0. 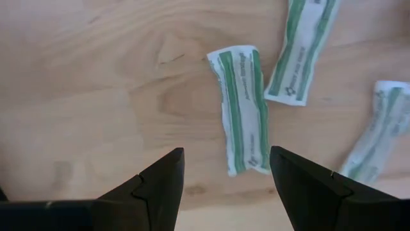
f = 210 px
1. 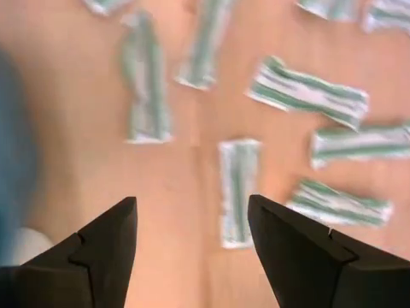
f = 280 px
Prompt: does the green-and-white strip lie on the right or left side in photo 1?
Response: right

